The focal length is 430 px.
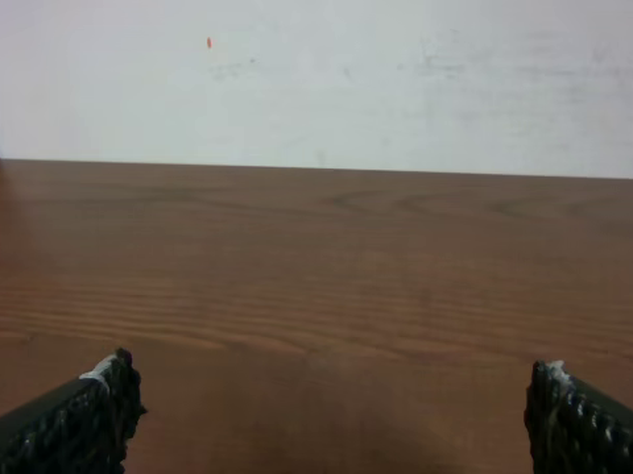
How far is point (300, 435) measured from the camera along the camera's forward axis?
26.6 centimetres

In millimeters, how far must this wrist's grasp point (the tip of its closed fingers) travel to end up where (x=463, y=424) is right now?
212

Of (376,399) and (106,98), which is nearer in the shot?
(376,399)

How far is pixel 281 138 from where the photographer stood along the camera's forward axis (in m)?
0.612

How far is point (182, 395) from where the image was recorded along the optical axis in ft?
0.962

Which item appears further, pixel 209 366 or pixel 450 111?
pixel 450 111

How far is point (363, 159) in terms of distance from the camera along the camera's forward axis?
0.613 m

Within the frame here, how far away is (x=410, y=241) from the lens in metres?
0.452

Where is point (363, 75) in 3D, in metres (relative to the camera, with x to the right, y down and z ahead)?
(0.061, -0.210, 0.555)

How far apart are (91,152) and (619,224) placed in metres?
0.718

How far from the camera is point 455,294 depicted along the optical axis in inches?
14.78

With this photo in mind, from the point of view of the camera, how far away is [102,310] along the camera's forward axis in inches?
14.63

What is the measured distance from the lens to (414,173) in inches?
23.93

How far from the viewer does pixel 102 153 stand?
65.6 centimetres

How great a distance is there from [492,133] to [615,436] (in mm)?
566

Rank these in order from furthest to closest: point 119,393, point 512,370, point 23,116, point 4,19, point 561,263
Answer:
point 23,116 > point 4,19 > point 561,263 > point 512,370 > point 119,393

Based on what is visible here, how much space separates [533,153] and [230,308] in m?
0.465

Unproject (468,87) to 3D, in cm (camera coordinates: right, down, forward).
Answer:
(19.8, -19.5, 54.7)

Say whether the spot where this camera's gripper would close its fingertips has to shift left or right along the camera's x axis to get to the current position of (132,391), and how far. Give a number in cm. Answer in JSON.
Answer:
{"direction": "left", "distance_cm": 4.6}

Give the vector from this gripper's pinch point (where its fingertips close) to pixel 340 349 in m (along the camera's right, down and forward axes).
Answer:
(0.015, 0.052, 0.229)

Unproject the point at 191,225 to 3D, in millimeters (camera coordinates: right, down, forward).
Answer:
(-140, -13, 490)

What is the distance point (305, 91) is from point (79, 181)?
334 millimetres

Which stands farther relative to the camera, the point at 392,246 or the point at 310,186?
the point at 310,186

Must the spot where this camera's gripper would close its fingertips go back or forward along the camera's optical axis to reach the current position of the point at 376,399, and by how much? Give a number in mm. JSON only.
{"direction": "forward", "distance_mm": 190}

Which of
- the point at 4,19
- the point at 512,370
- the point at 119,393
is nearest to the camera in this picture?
the point at 119,393

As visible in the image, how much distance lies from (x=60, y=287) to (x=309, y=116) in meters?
0.363

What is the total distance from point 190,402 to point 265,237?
0.685ft
